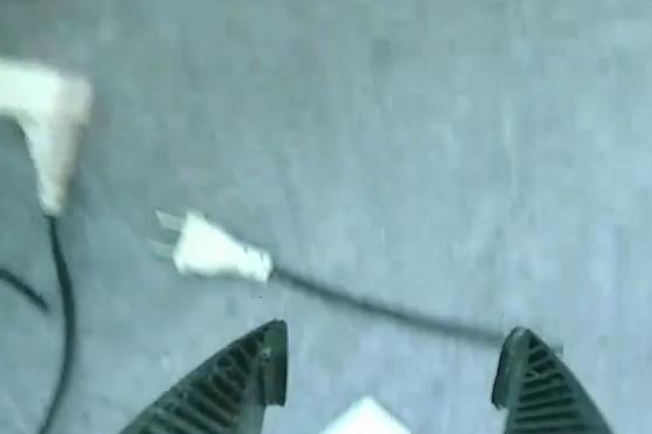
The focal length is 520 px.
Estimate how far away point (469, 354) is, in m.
0.237
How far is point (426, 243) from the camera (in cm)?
23.0
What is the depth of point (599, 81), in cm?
22.0
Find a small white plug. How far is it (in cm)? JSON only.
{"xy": [205, 251], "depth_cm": 22.6}
